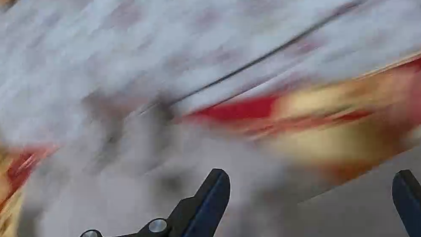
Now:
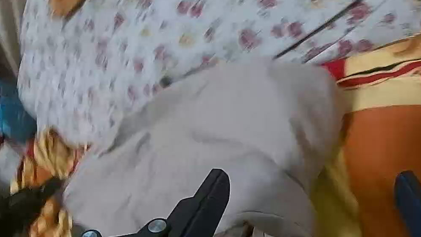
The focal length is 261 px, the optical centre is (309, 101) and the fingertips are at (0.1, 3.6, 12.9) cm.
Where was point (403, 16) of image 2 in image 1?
[356, 54]
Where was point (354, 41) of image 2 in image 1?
[298, 77]
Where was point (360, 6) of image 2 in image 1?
[309, 38]
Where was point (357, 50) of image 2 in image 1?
[301, 87]
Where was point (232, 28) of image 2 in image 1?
[167, 45]
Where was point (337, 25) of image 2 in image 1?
[280, 57]
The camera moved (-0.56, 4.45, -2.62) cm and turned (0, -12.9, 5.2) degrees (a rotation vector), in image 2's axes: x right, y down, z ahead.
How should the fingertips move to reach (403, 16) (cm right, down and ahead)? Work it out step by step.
Same point in image 1: (356, 54)
Lens distortion: too large to triangulate
Depth ≈ 30.8 cm
Right of the camera ≈ 12.2 cm
Down from the camera ≈ -10.9 cm
Offset = (right, down, depth) − fingertips = (12.2, -10.9, 30.8) − (0.1, 3.6, 12.9) = (12.1, -14.5, 17.9) cm
If I closed now, would that point be between the fingertips? no
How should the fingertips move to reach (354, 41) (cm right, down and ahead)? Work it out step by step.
Same point in image 1: (298, 77)
Lens distortion: small
With the camera's turn undone = (298, 77) rotated by (0, 12.9, -5.2) degrees = (355, 75)
Parallax in y = 75 − 41 = 34 px
Pixels from centre = 75 − 101 = -26 px
Depth = (focal length × move down − pixels from centre × move ahead) / parallax = (261 × 4.45 − (-26) × (-2.62)) / 34 = (1161.45 − 68.12) / 34 = 1093.33 / 34 = 32.2 cm
Right of the camera ≈ 5.8 cm
Down from the camera ≈ -7.5 cm
Offset = (right, down, depth) − fingertips = (5.8, -7.5, 32.2) − (0.1, 3.6, 12.9) = (5.7, -11.1, 19.3) cm
If I closed now, would that point be between the fingertips? no
